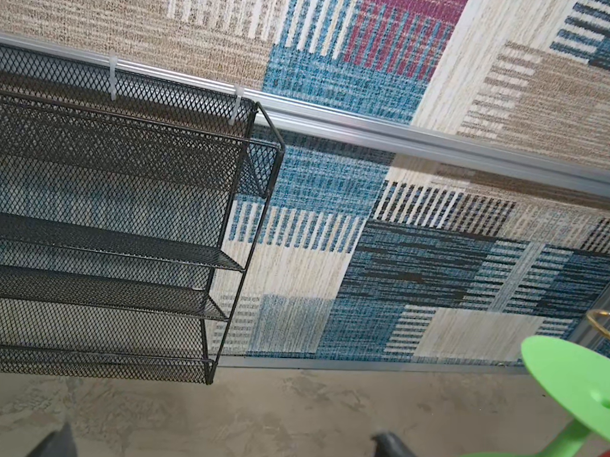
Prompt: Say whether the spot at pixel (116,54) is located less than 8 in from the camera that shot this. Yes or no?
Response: No

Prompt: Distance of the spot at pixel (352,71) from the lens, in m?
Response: Roughly 0.490 m

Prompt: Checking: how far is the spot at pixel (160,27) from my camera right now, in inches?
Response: Roughly 15.3 in

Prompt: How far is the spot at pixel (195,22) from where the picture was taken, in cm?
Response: Roughly 39.8 cm

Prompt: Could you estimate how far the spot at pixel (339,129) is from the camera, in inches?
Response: Roughly 18.5 in

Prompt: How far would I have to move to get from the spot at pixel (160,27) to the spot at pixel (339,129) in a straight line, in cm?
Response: Roughly 22.5 cm

